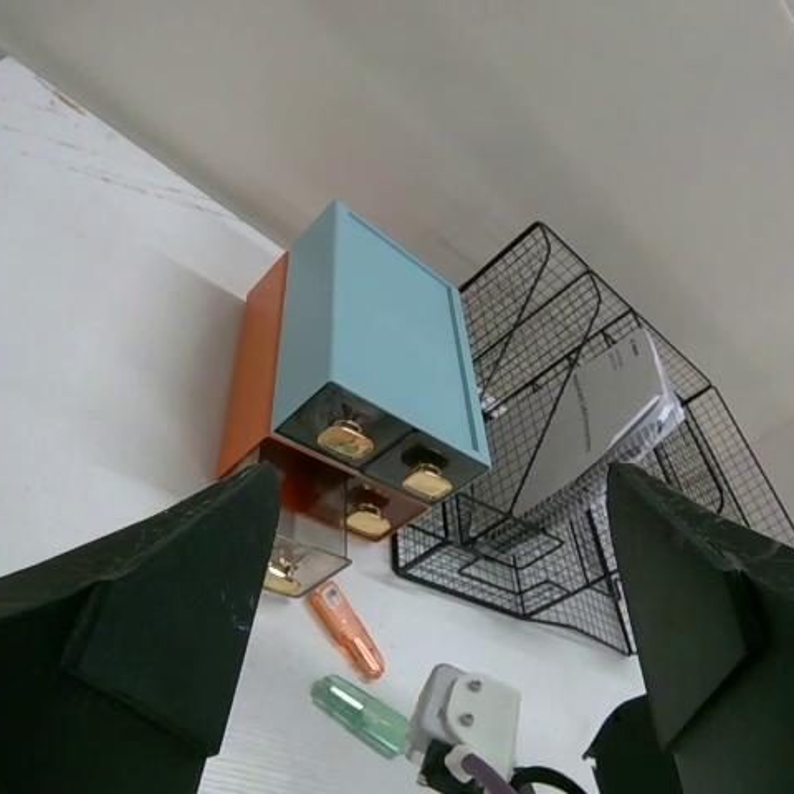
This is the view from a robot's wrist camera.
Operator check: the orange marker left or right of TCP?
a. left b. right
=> a
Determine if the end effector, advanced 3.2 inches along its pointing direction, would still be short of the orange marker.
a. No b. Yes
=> b
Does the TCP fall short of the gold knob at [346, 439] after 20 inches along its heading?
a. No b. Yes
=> a
